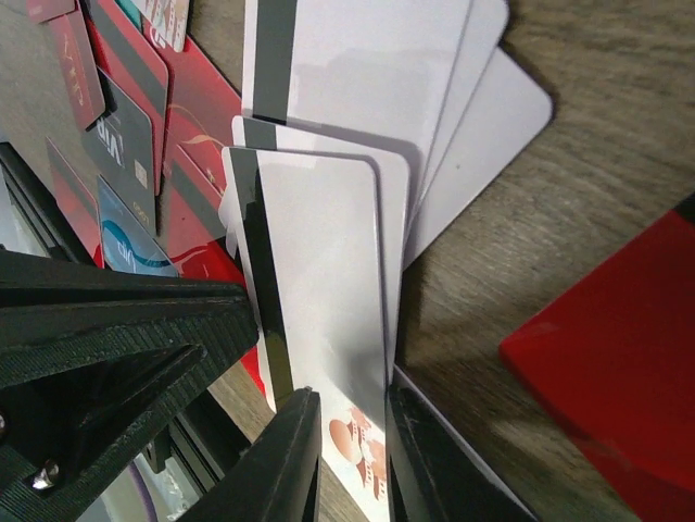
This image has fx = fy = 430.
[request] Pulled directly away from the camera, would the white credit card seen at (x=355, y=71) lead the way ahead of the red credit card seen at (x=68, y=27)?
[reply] No.
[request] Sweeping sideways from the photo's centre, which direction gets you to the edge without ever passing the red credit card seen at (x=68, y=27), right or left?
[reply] Right.
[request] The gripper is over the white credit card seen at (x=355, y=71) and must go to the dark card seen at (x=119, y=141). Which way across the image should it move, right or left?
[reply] Left.
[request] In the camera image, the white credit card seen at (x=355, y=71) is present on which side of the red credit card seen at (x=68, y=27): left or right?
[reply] Right.
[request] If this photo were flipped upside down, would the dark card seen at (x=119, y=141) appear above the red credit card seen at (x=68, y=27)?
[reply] Yes.
